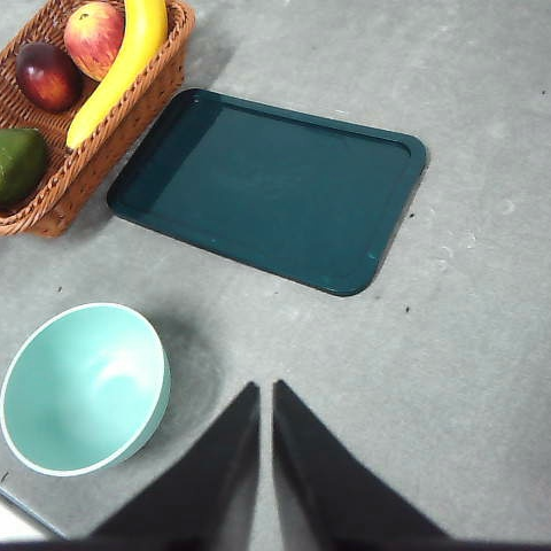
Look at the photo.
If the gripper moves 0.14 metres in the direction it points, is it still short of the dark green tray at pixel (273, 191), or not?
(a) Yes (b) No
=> a
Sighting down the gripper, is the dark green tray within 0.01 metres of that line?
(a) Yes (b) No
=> b
